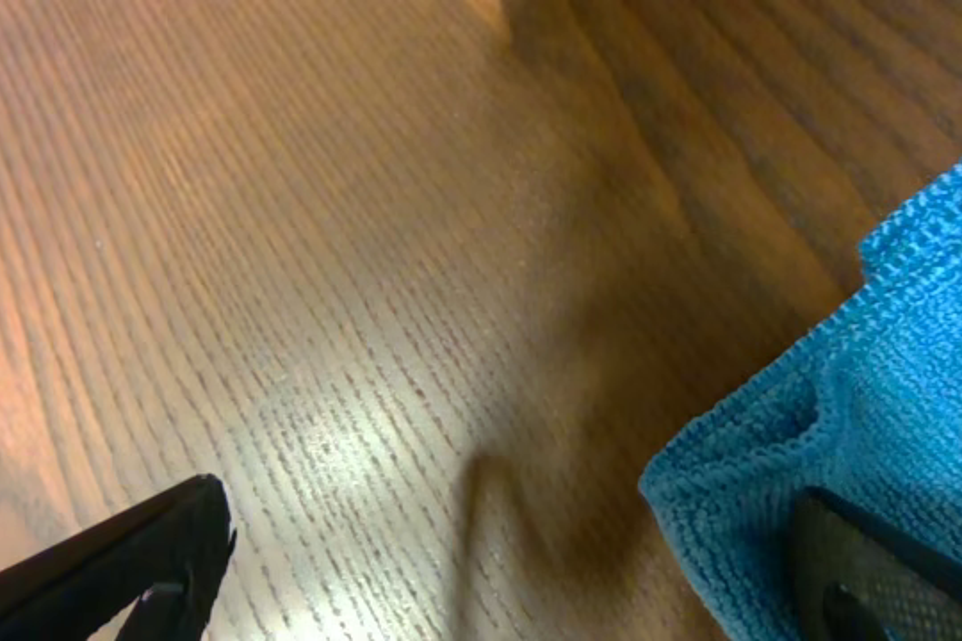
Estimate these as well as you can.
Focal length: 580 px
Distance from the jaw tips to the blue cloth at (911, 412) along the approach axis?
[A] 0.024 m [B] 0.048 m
[A] 0.024 m
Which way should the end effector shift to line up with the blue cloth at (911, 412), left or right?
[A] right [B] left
[A] right
